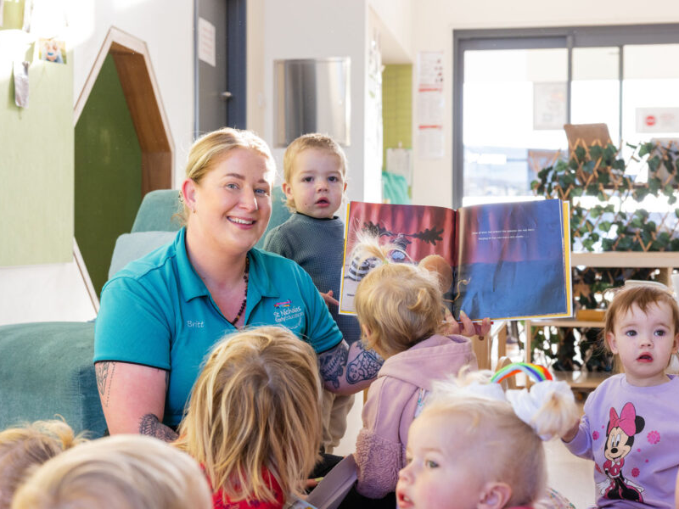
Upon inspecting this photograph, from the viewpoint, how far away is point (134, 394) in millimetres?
1361

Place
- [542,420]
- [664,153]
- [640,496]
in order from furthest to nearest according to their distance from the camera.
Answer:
[664,153] → [640,496] → [542,420]

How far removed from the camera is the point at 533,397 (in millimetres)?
1024

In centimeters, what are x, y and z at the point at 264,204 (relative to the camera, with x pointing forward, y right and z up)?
(155, -15, 10)

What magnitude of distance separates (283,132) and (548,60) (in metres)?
3.05

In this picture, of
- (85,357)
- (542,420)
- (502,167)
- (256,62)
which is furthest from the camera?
(502,167)

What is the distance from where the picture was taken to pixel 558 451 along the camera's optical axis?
3.22m

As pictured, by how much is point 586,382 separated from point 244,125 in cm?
247

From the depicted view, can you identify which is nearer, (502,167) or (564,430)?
(564,430)

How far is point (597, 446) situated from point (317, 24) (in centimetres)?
401

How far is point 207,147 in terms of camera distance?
1.54 meters

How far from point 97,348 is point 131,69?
2.54 m

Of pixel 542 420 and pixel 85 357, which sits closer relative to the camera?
pixel 542 420

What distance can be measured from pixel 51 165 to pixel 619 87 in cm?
540

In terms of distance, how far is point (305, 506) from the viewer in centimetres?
120

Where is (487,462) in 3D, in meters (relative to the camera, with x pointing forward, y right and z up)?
(1.00, 0.19, -0.26)

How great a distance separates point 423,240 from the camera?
1756 millimetres

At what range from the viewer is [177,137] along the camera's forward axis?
3970mm

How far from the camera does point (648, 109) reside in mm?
6880

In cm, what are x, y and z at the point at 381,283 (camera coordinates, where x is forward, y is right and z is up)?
(157, 8, -6)

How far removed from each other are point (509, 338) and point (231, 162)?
5014 mm

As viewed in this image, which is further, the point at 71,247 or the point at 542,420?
the point at 71,247

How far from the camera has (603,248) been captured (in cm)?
405
